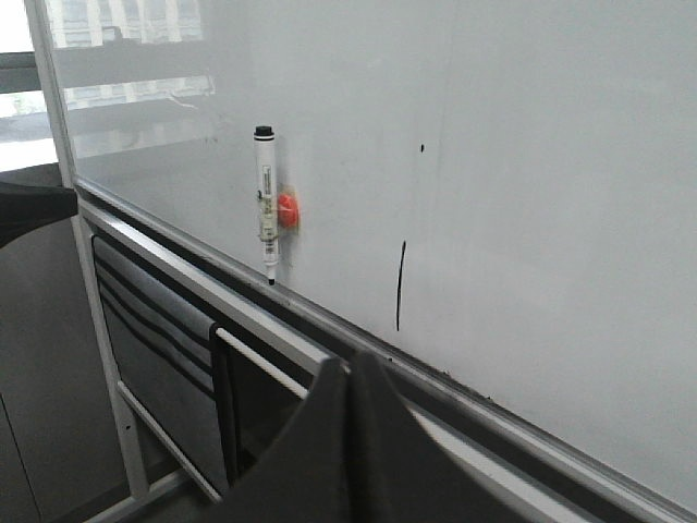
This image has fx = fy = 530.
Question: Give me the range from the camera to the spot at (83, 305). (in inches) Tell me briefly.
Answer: The spot at (83, 305) lies at roughly 38.9 inches from the camera.

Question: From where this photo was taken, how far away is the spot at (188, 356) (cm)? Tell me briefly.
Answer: The distance between the lens and the spot at (188, 356) is 70.3 centimeters.

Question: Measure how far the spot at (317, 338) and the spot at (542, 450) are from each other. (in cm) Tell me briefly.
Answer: The spot at (317, 338) and the spot at (542, 450) sit about 21.2 centimeters from each other.

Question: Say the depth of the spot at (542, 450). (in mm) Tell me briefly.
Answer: In this image, the depth of the spot at (542, 450) is roughly 313 millimeters.

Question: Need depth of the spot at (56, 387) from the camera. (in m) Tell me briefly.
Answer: The spot at (56, 387) has a depth from the camera of 1.010 meters.

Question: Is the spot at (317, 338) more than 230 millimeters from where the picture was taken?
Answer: yes

